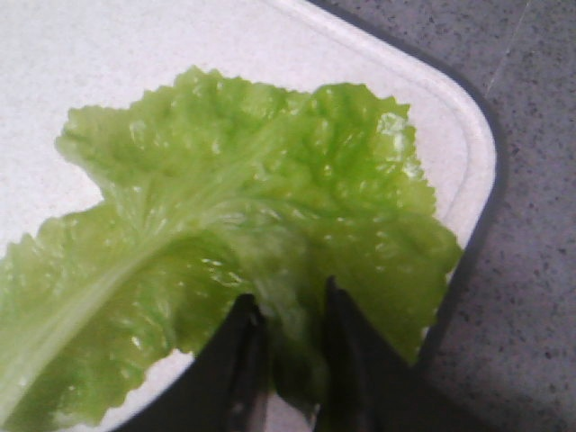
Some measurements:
### What depth would a depth sensor at the camera report for the spot at pixel (402, 371)?
7.8 centimetres.

### Could you estimate how far the spot at pixel (166, 34) is from the camera?
17.0 centimetres.

### At what distance from the camera does the spot at pixel (346, 161) appear?
14.8 centimetres.

